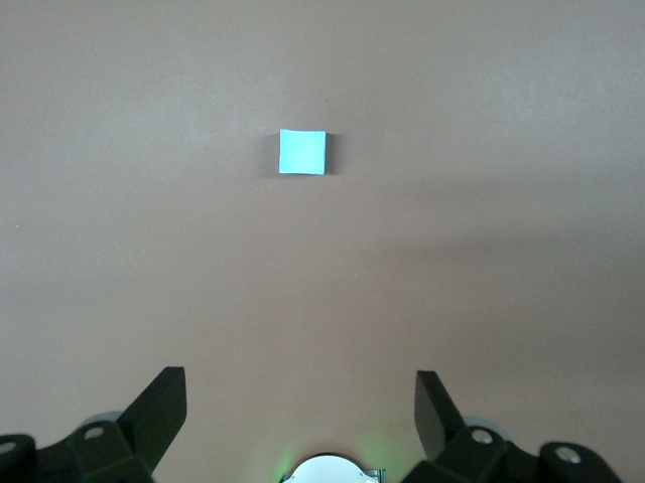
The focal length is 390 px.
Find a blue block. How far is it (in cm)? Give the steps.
Pixel: (300, 146)
Opposite edges: (280, 151), (325, 153)
Size in the image = sqrt((325 - 280)^2 + (153 - 151)^2) = 45 px
Real size: about 6.0 cm
Distance = focal length * real size / size in the image = 390 * 6.0 / 45 = 52.0 cm
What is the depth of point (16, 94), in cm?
57.7
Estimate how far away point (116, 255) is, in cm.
63.2
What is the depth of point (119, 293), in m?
0.648
